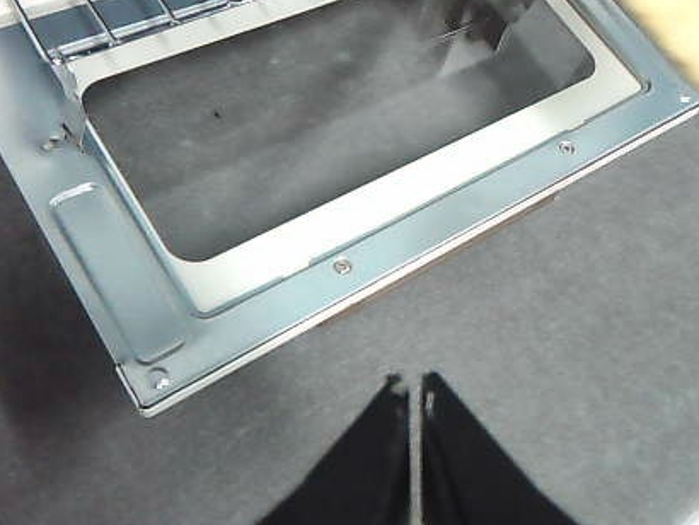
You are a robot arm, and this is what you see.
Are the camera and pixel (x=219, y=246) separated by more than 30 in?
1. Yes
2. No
2. No

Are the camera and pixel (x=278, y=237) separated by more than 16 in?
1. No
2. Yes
1. No

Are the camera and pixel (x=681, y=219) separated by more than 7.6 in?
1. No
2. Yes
2. Yes

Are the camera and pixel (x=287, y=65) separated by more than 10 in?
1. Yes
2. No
1. Yes

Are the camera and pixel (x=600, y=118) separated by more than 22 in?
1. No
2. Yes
1. No

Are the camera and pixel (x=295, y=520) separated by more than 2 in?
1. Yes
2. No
1. Yes

